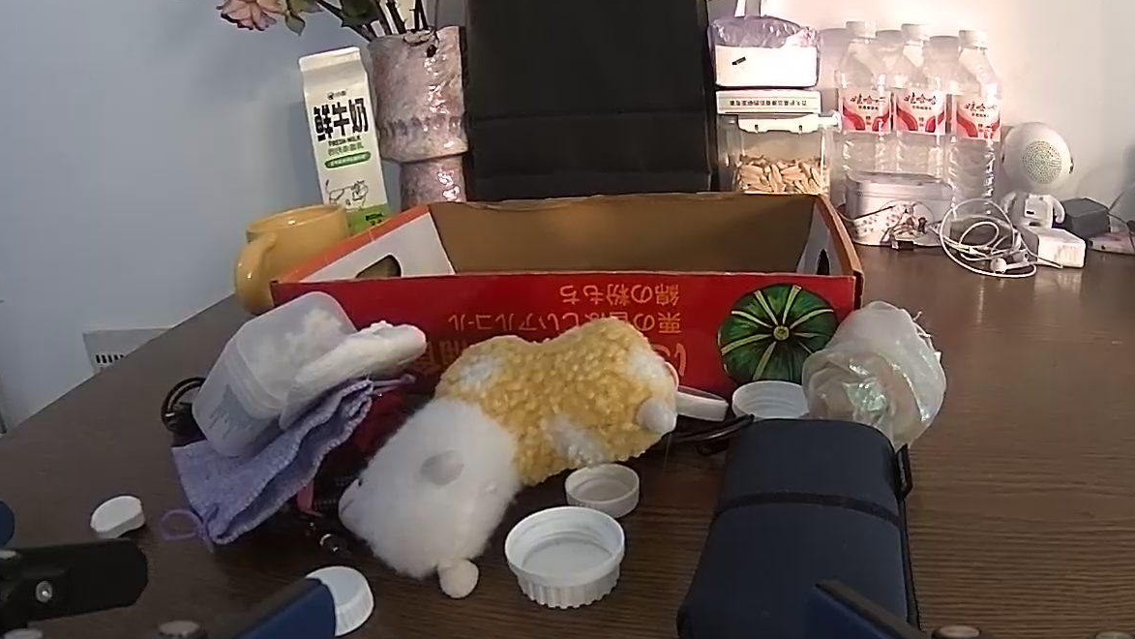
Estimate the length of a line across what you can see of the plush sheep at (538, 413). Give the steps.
Actual span ≈ 12.7 cm
Edge pixels: (371, 548), (640, 332)
Span in the image = √((640 − 371)² + (548 − 332)²) = 345 px
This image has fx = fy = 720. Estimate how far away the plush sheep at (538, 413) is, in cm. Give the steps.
Distance from the camera = focal length × actual span ÷ span in the image = 720 × 12.7 ÷ 345 = 26.5 cm
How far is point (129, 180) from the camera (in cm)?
102.8
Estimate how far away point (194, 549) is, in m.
0.286
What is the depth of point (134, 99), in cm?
95.3
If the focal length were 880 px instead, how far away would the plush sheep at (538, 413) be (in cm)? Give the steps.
Distance from the camera = focal length × actual span ÷ span in the image = 880 × 12.7 ÷ 345 = 32.4 cm
